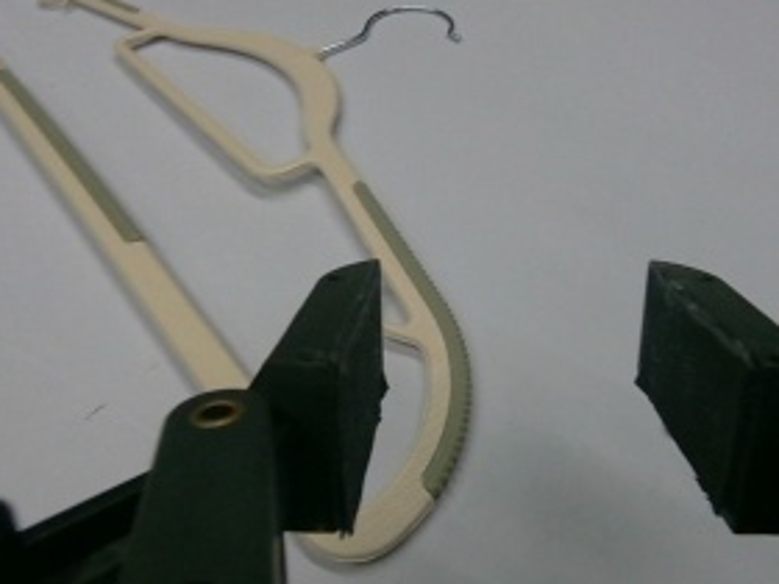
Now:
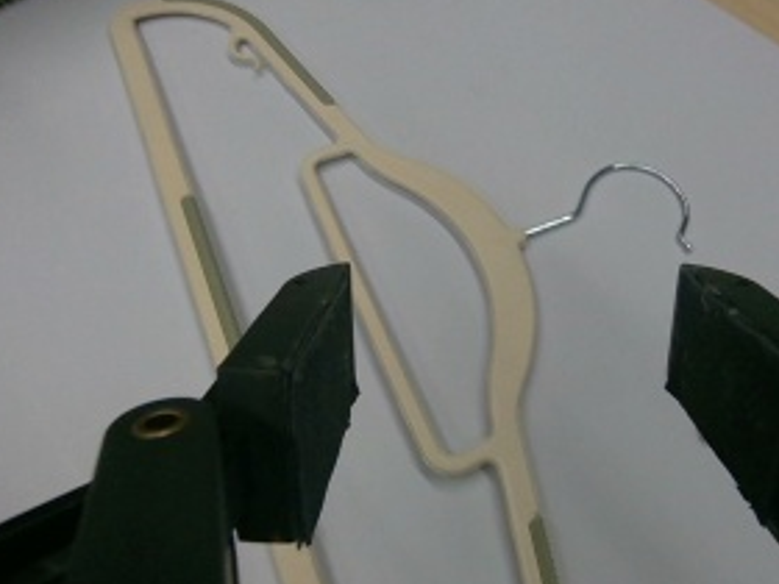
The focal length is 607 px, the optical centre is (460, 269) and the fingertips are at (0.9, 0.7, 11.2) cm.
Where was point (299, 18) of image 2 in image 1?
out of view
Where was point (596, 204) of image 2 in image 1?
[379, 33]
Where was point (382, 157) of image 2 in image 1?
[188, 31]
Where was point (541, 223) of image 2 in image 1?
[332, 43]
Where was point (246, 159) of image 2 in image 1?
[61, 53]
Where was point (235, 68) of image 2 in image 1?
[45, 12]
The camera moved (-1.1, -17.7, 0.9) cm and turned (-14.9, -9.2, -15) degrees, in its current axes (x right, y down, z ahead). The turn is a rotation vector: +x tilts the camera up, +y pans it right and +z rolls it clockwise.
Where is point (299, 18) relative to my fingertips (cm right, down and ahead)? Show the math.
Same point in image 1: out of view, so can't triangulate
Depth ≈ 31.9 cm
Right of the camera ≈ -8.6 cm
Down from the camera ≈ -13.3 cm
Offset = (right, down, depth) - fingertips = (-8.6, -13.3, 31.9) - (0.9, 0.7, 11.2) = (-9.5, -14.0, 20.7) cm
Between the fingers? no
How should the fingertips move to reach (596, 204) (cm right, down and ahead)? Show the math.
Same point in image 1: (379, 33)
Lens distortion: small
Without the rotation = (379, 33) rotated by (14.9, 9.2, 15) degrees = (568, -175)
Shift in y = -175 - 204 = -379 px
Pixels from centre = -175 - 269 = -444 px
Depth = (focal length * move down - pixels from centre * move ahead) / shift = (607 * (-17.7) - (-444) * 0.9) / (-379) = (-10743.9 - (-399.6)) / (-379) = -10344.3 / (-379) = 27.3 cm
Right of the camera = (x - centre x) * depth / focal length = (596 - 460) * 27.3 / 607 = 6.1 cm
Down from the camera = (y - centre y) * depth / focal length = (204 - 269) * 27.3 / 607 = -2.9 cm
Offset = (right, down, depth) - fingertips = (6.1, -2.9, 27.3) - (0.9, 0.7, 11.2) = (5.2, -3.6, 16.1) cm
Between the fingers? no
